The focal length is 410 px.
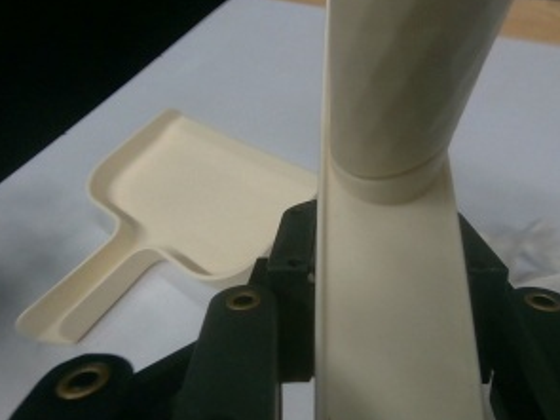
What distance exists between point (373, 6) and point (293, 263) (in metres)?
0.05

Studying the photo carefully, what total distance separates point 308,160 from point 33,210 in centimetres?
22.9

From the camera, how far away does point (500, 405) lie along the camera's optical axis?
0.217ft

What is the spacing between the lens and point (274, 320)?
6.9cm

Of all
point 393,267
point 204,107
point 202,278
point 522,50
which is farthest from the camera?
point 204,107

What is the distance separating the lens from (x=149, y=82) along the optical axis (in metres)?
0.43

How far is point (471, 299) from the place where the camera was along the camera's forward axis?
0.245ft

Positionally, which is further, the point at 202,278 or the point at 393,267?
the point at 202,278

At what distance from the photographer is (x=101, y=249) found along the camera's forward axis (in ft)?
0.91

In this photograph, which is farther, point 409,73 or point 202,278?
point 202,278

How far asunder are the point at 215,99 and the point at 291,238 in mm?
306

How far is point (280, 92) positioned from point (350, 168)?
287 mm

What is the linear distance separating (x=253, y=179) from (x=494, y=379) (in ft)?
0.78

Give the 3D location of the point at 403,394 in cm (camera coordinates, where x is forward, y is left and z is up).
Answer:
(6.4, -2.0, -3.0)

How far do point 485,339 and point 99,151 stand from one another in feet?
1.21

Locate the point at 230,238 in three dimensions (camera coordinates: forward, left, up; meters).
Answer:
(0.272, 0.031, -0.019)

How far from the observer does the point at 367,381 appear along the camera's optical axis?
0.218 ft

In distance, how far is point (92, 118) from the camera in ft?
1.37

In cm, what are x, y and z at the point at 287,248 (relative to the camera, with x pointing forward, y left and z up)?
(8.7, -0.2, -0.8)

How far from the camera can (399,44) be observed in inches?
1.99

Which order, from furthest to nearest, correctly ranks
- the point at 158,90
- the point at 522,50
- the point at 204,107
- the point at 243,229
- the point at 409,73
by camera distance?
the point at 158,90, the point at 204,107, the point at 522,50, the point at 243,229, the point at 409,73

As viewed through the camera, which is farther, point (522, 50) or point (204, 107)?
point (204, 107)

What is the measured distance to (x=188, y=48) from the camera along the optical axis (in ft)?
1.46
